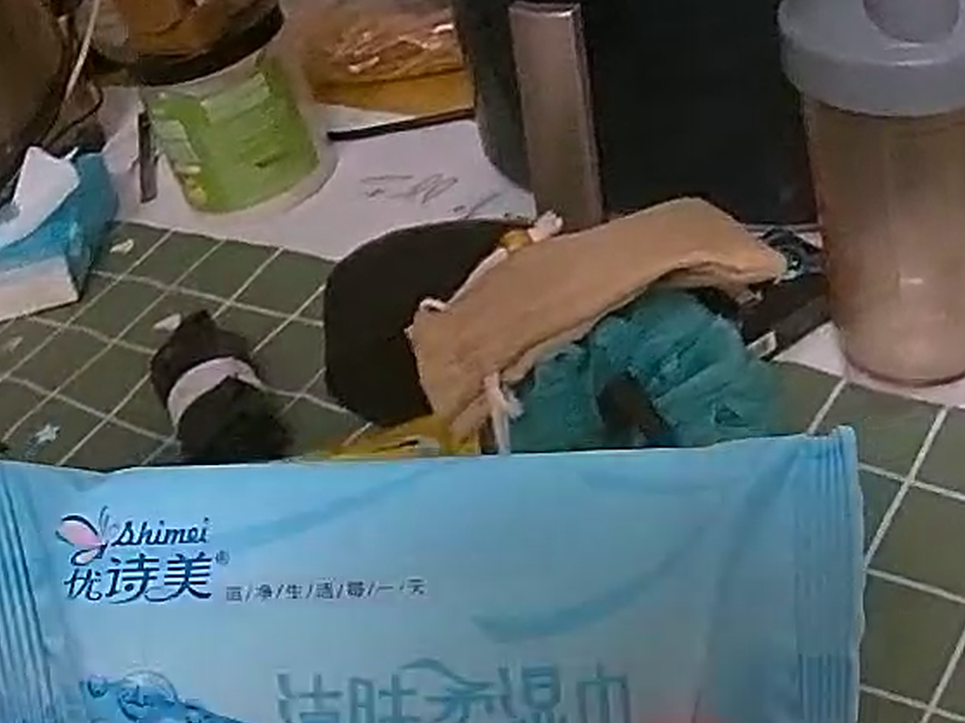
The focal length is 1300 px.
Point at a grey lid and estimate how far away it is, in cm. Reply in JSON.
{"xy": [898, 30], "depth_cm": 38.4}
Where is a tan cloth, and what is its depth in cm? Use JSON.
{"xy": [543, 296], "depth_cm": 40.9}
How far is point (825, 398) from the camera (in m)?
0.52
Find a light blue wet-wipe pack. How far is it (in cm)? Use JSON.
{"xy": [389, 716], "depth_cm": 14.8}
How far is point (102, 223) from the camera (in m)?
0.78
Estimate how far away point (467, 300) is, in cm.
43.3
